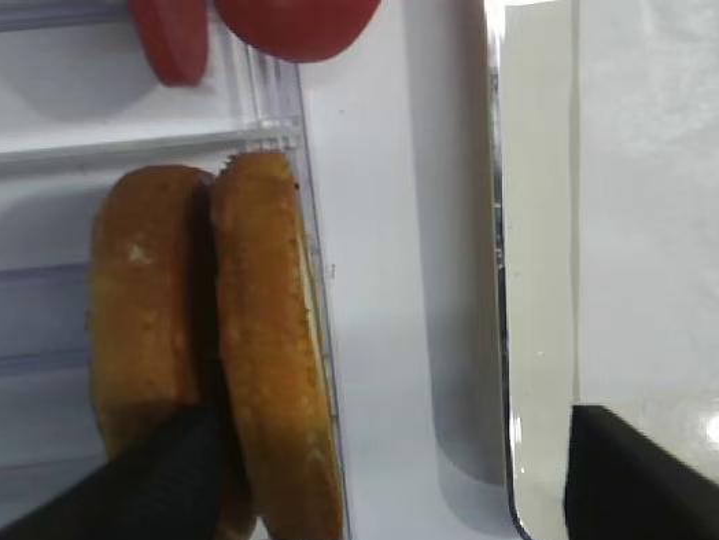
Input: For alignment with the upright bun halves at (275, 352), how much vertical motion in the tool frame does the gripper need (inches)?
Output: 0.6 inches up
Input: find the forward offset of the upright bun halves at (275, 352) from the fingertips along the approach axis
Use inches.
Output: 0.5 inches
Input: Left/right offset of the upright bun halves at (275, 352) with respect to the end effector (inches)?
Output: 0.9 inches left
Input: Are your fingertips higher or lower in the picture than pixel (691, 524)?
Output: higher
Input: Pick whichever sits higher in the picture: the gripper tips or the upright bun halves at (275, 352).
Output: the upright bun halves at (275, 352)
